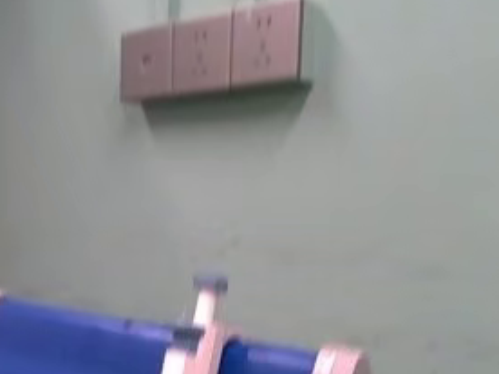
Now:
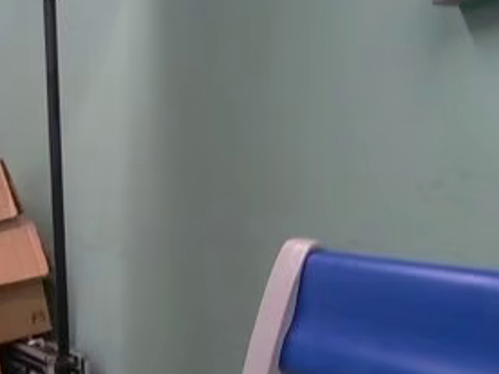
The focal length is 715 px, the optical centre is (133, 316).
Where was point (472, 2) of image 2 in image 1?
[149, 103]
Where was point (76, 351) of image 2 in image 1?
out of view
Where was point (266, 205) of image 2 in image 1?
out of view
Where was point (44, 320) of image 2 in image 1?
out of view
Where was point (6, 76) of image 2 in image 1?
out of view
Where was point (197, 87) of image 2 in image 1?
out of view
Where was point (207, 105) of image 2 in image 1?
out of view
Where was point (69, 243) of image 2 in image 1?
out of view
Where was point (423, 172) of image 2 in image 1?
[117, 232]
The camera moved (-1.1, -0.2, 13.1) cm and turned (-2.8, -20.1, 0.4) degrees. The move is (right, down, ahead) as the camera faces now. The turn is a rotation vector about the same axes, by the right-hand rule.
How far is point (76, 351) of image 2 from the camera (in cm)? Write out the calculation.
Match in image 1: out of view, so can't triangulate
Depth ≈ 184.9 cm
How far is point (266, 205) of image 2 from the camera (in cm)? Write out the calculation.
Match in image 1: out of view, so can't triangulate
Depth ≈ 107.6 cm
